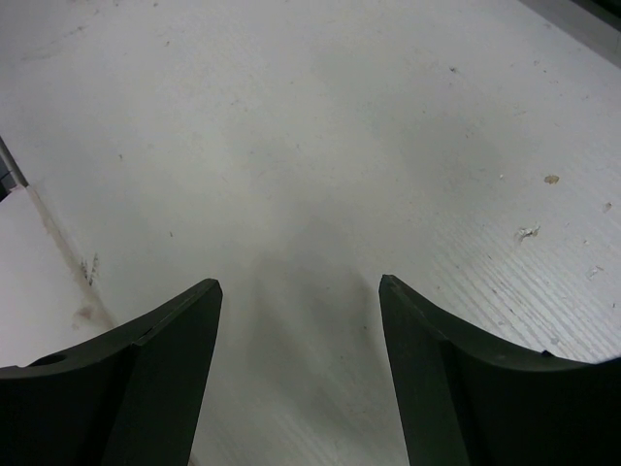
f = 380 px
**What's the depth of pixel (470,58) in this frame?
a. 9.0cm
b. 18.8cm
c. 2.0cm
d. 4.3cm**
b.

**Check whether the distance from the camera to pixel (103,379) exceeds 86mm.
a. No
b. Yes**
a.

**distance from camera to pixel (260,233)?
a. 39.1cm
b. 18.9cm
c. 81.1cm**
b.

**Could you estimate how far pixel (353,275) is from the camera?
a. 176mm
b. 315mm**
a.

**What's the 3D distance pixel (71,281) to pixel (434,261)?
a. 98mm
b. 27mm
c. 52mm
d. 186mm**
d.

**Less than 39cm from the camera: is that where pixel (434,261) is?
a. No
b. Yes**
b.

